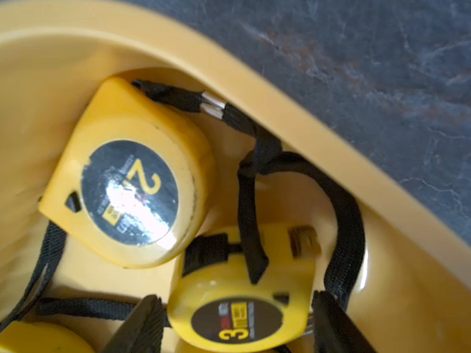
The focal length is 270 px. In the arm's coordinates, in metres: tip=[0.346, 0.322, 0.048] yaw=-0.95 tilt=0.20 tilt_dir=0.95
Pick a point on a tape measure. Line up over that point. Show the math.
Tape measure: pixel (131, 183)
Going straight down, the gripper lands at: (238, 309)
Gap right in the picture ≈ -0.036 m
Gap up in the picture ≈ 0.044 m
Picture right, in the arm's axes = (cos(yaw), sin(yaw)) = (cos(-0.95), sin(-0.95)) = (0.582, -0.813)
Picture up, in the arm's axes = (-sin(yaw), cos(yaw)) = (0.813, 0.582)
Move = gap right × picture right + gap up × picture up = -0.036 × (0.582, -0.813) + 0.044 × (0.813, 0.582) = (0.015, 0.055) m
Goal = tip + move = (0.346, 0.322) + (0.015, 0.055) = (0.361, 0.377) m
Length of the move = √(0.015² + 0.055²) = 0.057 m
Lined up before the move (within 0.02 m)? 0.057 ≥ 0.02, so no
